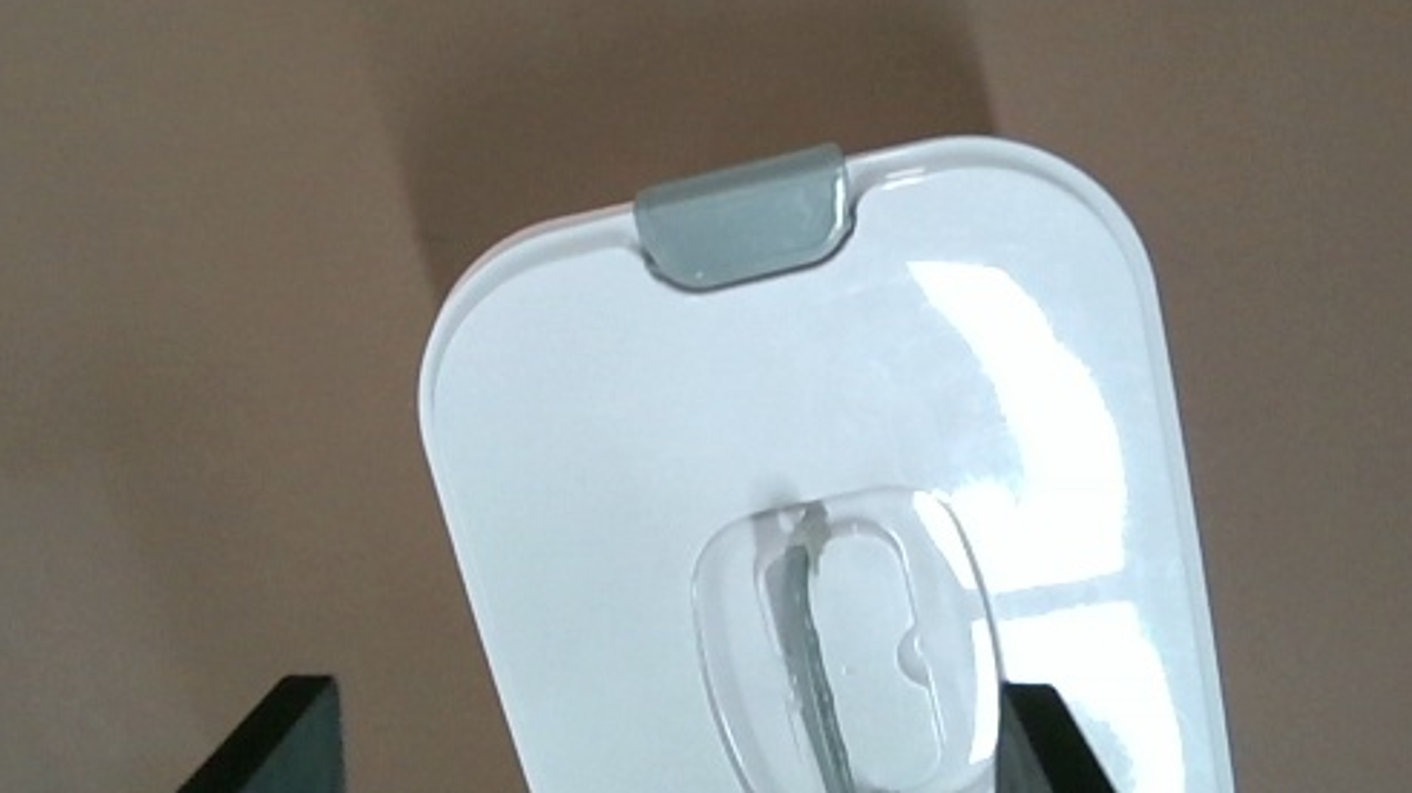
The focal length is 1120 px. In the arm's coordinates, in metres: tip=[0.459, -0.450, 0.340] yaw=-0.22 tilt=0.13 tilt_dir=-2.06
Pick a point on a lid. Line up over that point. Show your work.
Lid: pixel (803, 443)
Spot straight below the gripper: (727, 389)
Error right in the image ~ 0.023 m
Error up in the image ~ -0.017 m
Image right, in the arm's axes = (cos(yaw), sin(yaw)) = (cos(-0.22), sin(-0.22)) = (0.976, -0.218)
Image up, in the arm's axes = (-sin(yaw), cos(yaw)) = (0.218, 0.976)
Move = error right * image right + error up * image up = 0.023 * (0.976, -0.218) + (-0.017) * (0.218, 0.976) = (0.019, -0.022) m
New position = tip + move = (0.459, -0.450) + (0.019, -0.022) = (0.478, -0.472) m
Length of the move = sqrt(0.019**2 + (-0.022)**2) = 0.029 m
Already lined up (within 0.02 m)? 0.029 >= 0.02, so no
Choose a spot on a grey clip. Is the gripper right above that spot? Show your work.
Grey clip: pixel (766, 219)
Spot straight below the gripper: (727, 389)
Error right in the image ~ 0.013 m
Error up in the image ~ 0.054 m
Image right, in the arm's axes = (cos(yaw), sin(yaw)) = (cos(-0.22), sin(-0.22)) = (0.976, -0.218)
Image up, in the arm's axes = (-sin(yaw), cos(yaw)) = (0.218, 0.976)
Move = error right * image right + error up * image up = 0.013 * (0.976, -0.218) + 0.054 * (0.218, 0.976) = (0.024, 0.050) m
New position = tip + move = (0.459, -0.450) + (0.024, 0.050) = (0.483, -0.400) m
Length of the move = sqrt(0.024**2 + 0.050**2) = 0.055 m
Lined up (within 0.02 m)? 0.055 >= 0.02, so no
